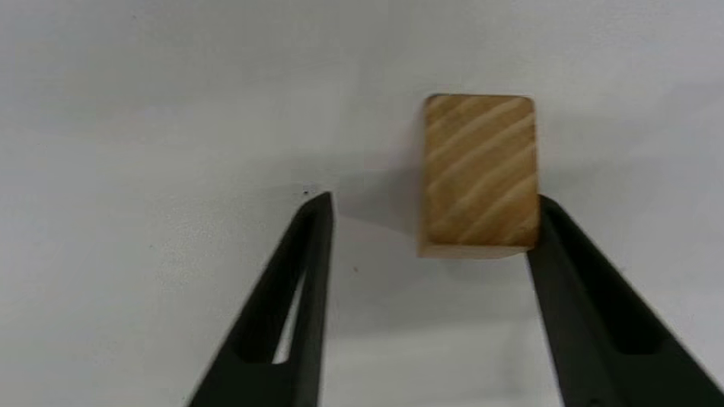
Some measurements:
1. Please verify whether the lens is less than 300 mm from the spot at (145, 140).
Yes
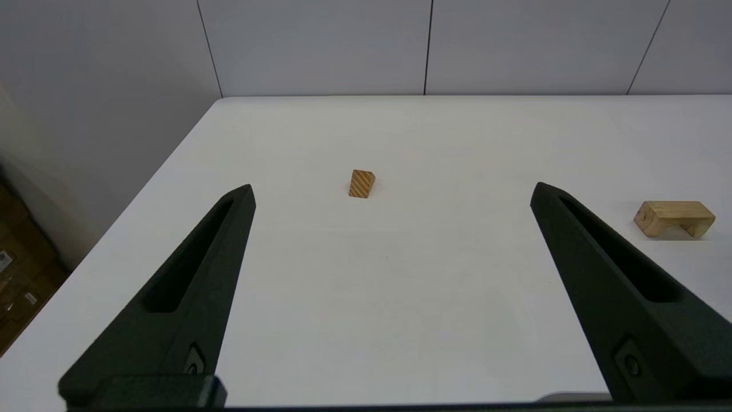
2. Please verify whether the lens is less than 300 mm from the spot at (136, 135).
No
